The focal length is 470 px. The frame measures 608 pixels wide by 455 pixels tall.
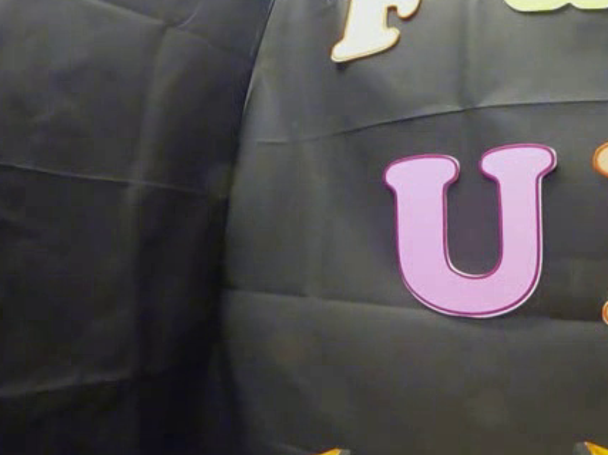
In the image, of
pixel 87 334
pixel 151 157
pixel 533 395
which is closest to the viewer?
pixel 533 395

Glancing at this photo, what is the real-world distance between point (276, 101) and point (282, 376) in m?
0.685

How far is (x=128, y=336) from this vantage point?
84.3 centimetres

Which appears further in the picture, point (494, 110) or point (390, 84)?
point (390, 84)

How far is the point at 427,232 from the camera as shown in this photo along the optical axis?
0.752 meters

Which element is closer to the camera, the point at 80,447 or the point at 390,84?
the point at 80,447

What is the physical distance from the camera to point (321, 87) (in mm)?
972

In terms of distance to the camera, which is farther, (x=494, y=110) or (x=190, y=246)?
(x=190, y=246)

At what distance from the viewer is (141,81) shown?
921 mm

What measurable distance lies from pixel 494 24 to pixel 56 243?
881 mm

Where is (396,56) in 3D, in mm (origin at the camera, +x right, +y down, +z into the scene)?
(156, -383, 851)

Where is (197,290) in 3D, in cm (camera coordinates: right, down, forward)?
(-23.7, 14.5, 99.9)

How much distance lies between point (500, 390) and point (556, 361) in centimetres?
10.6

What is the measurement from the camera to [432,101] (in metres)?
0.781

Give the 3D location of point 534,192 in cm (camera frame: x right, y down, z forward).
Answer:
(33.9, -6.8, 63.9)

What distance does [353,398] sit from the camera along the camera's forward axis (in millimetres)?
819

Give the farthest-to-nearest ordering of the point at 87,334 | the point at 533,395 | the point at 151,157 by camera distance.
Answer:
1. the point at 151,157
2. the point at 87,334
3. the point at 533,395

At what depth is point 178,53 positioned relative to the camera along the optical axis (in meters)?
0.970

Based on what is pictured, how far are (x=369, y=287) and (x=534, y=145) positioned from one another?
1.290ft

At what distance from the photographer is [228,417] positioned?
1.006m

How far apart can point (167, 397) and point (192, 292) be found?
256 mm

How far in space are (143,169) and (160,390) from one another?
49.1 cm

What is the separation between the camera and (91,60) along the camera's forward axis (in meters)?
0.857
